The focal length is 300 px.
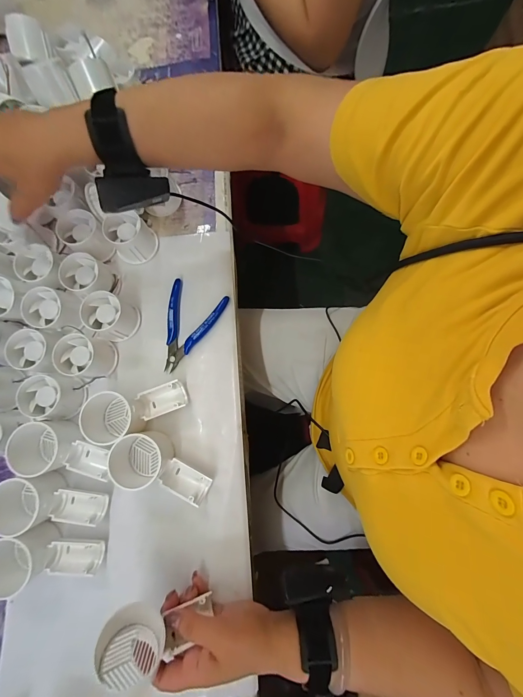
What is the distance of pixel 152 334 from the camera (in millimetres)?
407

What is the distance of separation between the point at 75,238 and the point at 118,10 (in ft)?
1.483

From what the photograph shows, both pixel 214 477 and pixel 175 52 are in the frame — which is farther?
pixel 175 52

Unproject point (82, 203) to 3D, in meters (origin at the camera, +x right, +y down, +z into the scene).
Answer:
(-0.244, -0.197, 0.412)

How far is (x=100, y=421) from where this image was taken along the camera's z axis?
0.385m

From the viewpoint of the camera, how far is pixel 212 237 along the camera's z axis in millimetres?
435

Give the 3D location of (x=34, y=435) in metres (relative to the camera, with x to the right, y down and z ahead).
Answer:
(-0.286, 0.110, 0.381)

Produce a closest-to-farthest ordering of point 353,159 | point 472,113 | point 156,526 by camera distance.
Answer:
point 472,113, point 353,159, point 156,526

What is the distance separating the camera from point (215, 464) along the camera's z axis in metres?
0.381

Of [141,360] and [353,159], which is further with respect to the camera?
[141,360]

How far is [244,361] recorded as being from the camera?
54.9cm

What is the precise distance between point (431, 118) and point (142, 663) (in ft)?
1.677

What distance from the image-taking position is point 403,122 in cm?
19.7

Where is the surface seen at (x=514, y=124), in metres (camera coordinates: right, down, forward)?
(0.130, -0.115, 0.155)

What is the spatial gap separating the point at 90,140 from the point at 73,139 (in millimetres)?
16

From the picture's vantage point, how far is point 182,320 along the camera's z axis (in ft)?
1.327

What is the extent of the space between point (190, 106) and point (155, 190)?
8.4 centimetres

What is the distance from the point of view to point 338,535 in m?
0.504

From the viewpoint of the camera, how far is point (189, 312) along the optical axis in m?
0.407

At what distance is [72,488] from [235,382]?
0.237m

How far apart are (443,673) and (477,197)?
16.24 inches

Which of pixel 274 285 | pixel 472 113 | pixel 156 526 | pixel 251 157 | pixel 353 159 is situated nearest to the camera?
pixel 472 113

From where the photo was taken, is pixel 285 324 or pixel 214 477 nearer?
pixel 214 477
